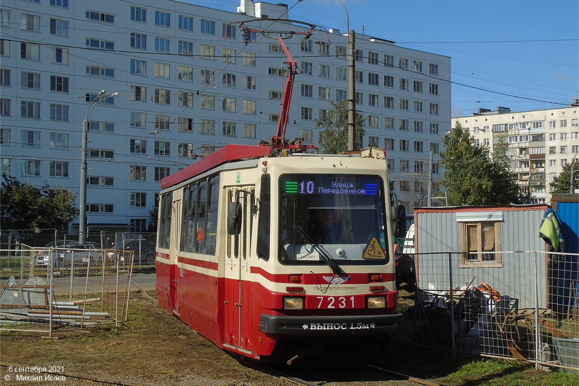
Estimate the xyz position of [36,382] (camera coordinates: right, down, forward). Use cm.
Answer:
(-329, 246, 768)

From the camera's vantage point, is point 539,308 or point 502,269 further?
point 502,269

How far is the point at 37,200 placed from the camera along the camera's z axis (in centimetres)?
3791

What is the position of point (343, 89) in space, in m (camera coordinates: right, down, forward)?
(6.17, -11.69, 66.94)

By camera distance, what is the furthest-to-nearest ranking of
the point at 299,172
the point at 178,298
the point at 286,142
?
the point at 178,298, the point at 286,142, the point at 299,172

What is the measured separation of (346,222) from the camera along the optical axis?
25.4 ft

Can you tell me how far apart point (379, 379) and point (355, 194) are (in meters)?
2.46

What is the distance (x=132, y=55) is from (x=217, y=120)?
9903 millimetres

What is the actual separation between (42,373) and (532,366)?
6.84 metres

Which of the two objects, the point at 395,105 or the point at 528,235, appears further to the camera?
the point at 395,105

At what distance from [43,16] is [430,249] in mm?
45258

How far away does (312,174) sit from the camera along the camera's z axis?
779 centimetres

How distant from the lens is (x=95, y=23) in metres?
52.5

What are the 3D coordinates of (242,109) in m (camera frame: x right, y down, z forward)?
(-4.71, -8.43, 59.72)

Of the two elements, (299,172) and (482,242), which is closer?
(299,172)

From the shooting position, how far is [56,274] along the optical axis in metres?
12.1

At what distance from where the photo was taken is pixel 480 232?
51.5ft

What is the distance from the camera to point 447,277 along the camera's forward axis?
13648 mm

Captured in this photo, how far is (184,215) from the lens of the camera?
38.1ft

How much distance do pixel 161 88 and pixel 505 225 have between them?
149ft

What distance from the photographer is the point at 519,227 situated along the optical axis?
49.6 feet

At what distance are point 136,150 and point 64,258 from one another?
144 feet

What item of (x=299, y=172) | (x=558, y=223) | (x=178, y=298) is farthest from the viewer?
(x=558, y=223)
